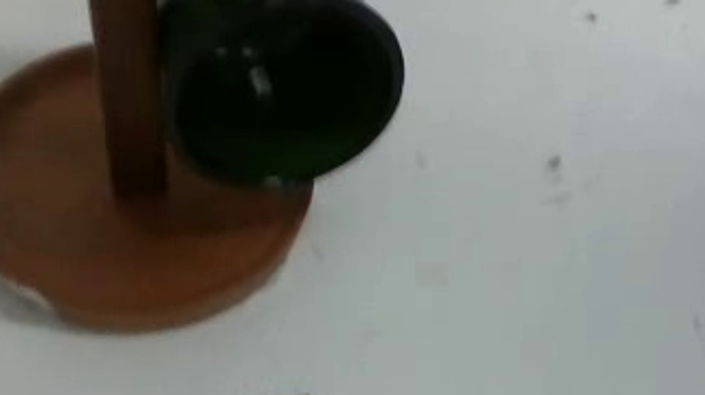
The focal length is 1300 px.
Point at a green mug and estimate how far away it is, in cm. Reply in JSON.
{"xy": [282, 74], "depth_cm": 51.9}
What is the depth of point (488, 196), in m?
0.575
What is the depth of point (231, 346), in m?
0.517
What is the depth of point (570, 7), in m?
0.648
